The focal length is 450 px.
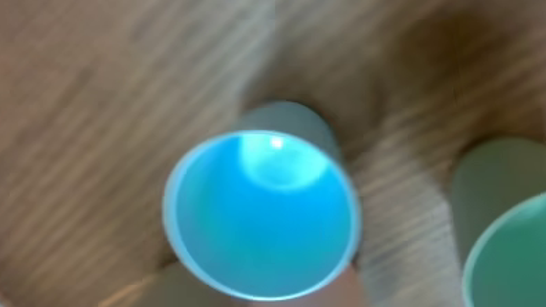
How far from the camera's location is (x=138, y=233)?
0.286 meters

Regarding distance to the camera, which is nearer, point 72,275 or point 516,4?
point 516,4

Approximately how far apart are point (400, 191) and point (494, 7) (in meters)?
0.103

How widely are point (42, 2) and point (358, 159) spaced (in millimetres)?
189

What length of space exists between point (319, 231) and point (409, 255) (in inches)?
3.05

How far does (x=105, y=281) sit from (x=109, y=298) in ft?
0.047

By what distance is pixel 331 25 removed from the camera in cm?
22.5

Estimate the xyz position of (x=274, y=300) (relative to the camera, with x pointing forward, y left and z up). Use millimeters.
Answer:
(188, -1, -63)

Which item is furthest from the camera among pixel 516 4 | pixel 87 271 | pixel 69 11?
pixel 87 271

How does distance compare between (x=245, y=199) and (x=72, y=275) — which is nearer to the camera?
(x=245, y=199)

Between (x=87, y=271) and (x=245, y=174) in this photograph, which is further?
(x=87, y=271)

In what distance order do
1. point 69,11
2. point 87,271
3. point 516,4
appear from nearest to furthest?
1. point 516,4
2. point 69,11
3. point 87,271

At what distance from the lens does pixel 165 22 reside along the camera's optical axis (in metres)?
0.236

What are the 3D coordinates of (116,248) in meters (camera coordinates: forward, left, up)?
(0.293, 0.103, -0.063)

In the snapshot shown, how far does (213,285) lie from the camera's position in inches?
7.53

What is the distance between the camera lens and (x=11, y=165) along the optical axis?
28.1 cm

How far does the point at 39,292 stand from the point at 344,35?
10.81 inches

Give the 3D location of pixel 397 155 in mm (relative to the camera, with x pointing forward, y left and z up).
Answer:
(244, -68, -1)

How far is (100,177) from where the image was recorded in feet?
0.902

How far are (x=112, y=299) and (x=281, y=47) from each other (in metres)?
0.210

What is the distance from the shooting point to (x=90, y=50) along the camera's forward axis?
0.247 metres

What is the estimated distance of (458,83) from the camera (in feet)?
0.744

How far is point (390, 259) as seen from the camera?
0.879ft
